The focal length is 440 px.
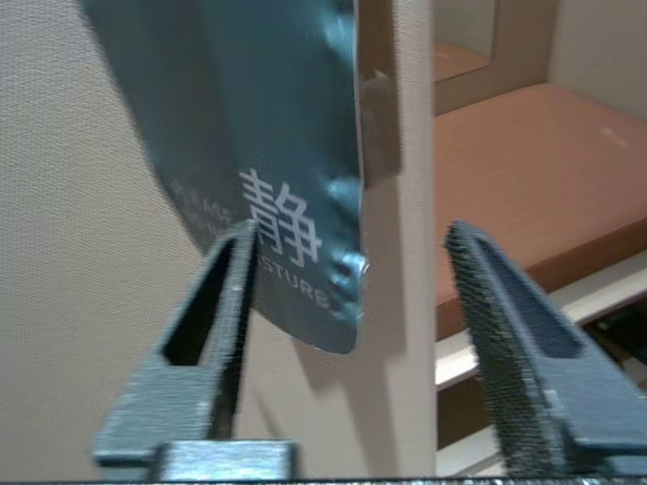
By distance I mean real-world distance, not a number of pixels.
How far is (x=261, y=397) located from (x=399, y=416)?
15.4 cm

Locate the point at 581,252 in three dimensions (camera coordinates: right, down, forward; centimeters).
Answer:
(36.0, 1.4, 61.8)

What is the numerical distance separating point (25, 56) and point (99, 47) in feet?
0.080

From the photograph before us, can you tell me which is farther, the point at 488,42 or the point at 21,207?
the point at 488,42

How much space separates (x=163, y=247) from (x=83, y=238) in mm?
35

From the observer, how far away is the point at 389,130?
204 mm

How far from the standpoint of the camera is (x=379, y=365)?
33.9 centimetres

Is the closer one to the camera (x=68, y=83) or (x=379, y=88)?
(x=68, y=83)

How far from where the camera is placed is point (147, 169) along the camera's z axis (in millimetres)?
187

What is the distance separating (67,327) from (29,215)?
6.4cm

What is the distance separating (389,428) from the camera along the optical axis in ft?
1.320

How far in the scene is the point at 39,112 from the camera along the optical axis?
0.160 m

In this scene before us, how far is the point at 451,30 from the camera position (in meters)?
0.986

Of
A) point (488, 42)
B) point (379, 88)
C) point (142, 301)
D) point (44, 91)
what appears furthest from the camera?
point (488, 42)

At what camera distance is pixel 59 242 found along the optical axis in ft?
0.621

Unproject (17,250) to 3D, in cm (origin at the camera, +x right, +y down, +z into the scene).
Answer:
(-13.0, 0.4, 18.4)

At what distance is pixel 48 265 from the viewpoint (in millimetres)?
192
